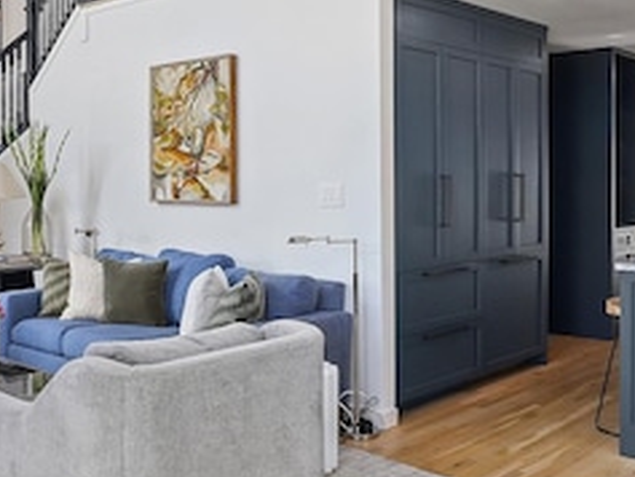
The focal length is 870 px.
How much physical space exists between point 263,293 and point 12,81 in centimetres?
368

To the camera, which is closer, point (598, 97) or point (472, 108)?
point (472, 108)

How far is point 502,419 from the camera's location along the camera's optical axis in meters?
5.10

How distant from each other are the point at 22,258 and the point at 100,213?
2.22 feet

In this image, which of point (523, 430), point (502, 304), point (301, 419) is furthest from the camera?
point (502, 304)

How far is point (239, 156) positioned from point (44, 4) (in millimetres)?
2905

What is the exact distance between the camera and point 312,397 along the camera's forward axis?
280 cm

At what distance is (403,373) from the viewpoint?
16.6 feet

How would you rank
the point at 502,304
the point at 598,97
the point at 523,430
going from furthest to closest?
the point at 598,97 > the point at 502,304 > the point at 523,430

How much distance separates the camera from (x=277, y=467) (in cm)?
268

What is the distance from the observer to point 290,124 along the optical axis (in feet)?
16.9

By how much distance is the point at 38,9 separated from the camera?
706cm

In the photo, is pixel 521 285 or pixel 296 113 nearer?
pixel 296 113

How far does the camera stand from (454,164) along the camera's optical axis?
5368 millimetres

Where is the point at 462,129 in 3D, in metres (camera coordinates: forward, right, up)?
(5.43, 0.85, 0.67)

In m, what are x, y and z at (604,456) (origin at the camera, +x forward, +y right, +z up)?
(4.52, 1.35, -1.04)

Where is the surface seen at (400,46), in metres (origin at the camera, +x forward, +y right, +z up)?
(4.86, 0.44, 1.06)

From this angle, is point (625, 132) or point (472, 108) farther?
point (625, 132)

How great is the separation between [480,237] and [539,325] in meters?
1.10

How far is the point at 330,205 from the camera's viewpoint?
499 centimetres

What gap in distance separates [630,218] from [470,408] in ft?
11.6

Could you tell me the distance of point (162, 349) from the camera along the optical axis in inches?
98.0

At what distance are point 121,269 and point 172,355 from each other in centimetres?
269
